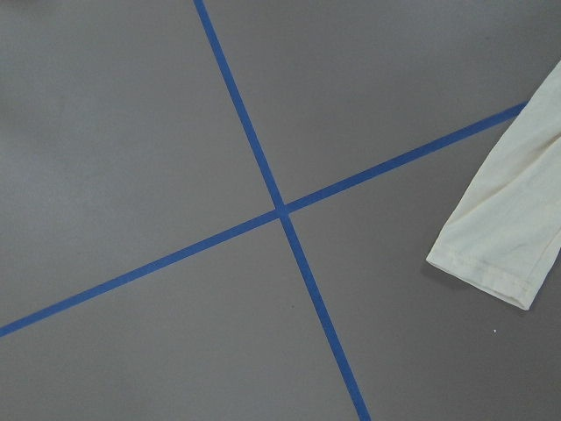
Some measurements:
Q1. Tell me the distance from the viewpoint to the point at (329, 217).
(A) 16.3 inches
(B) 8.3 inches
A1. (A) 16.3 inches

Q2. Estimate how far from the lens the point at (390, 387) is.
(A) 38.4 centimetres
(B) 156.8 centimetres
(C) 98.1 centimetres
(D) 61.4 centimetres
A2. (A) 38.4 centimetres

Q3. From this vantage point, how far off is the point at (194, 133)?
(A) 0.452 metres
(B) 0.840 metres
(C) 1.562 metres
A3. (A) 0.452 metres

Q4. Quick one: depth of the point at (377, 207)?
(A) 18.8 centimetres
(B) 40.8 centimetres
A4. (B) 40.8 centimetres

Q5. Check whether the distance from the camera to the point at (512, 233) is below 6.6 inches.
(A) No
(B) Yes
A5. (A) No

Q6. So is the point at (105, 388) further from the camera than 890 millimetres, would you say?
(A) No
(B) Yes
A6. (A) No

